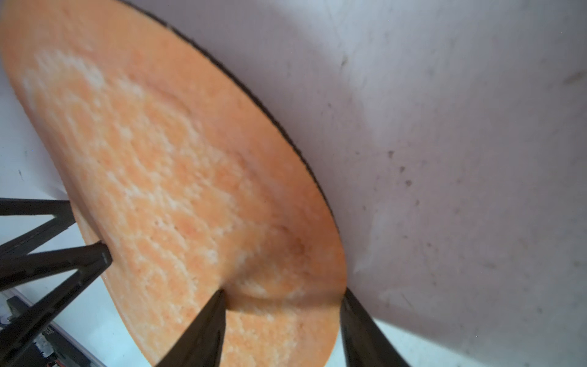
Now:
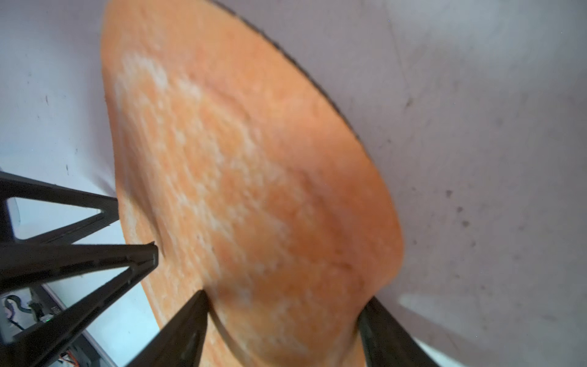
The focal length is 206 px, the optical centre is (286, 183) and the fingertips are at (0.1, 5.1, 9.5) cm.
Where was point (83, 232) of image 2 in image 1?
[38, 240]
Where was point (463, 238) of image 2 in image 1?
[407, 197]
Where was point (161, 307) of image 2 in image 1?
[123, 308]
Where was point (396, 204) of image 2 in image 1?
[343, 171]
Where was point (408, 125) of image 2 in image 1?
[346, 86]
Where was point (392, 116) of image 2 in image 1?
[329, 78]
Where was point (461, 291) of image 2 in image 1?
[410, 250]
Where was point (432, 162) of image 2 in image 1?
[372, 123]
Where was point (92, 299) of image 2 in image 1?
[41, 306]
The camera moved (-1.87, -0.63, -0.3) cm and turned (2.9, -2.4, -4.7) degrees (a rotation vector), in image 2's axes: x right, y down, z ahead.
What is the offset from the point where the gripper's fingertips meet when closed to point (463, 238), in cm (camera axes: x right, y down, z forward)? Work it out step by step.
Match in image 1: (407, 197)
Lens distortion: small
Corrected for the turn = (407, 197) rotated by (-2.9, 2.4, 4.7) degrees = (418, 219)
Shift in x = 418 - 463 = -45 px
Pixels from centre = 418 - 286 = 132 px
Depth = (focal length * move right - pixels from centre * move ahead) / shift = (206 * (-1.87) - 132 * (-0.3)) / (-45) = (-385.22 - (-39.6)) / (-45) = -345.62 / (-45) = 7.7 cm
Right of the camera = (x - centre x) * depth / focal length = (463 - 286) * 7.7 / 206 = 6.6 cm
Down from the camera = (y - centre y) * depth / focal length = (238 - 183) * 7.7 / 206 = 2.1 cm
From the fingertips = (right, down, depth) - fingertips = (6.6, 2.1, 7.7) - (0.1, 5.1, 9.5) = (6.5, -3.0, -1.8) cm
Between the fingers? no
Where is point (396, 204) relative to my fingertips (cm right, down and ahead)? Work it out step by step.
Match in image 1: (343, 171)
Lens distortion: small
Corrected for the turn = (343, 171) rotated by (-2.9, 2.4, 4.7) degrees = (353, 186)
Shift in x = 353 - 396 = -43 px
Pixels from centre = 353 - 286 = 67 px
Depth = (focal length * move right - pixels from centre * move ahead) / shift = (206 * (-1.87) - 67 * (-0.3)) / (-43) = (-385.22 - (-20.1)) / (-43) = -365.12 / (-43) = 8.5 cm
Right of the camera = (x - centre x) * depth / focal length = (396 - 286) * 8.5 / 206 = 4.5 cm
Down from the camera = (y - centre y) * depth / focal length = (204 - 183) * 8.5 / 206 = 0.9 cm
From the fingertips = (right, down, depth) - fingertips = (4.5, 0.9, 8.5) - (0.1, 5.1, 9.5) = (4.4, -4.2, -1.0) cm
Between the fingers? no
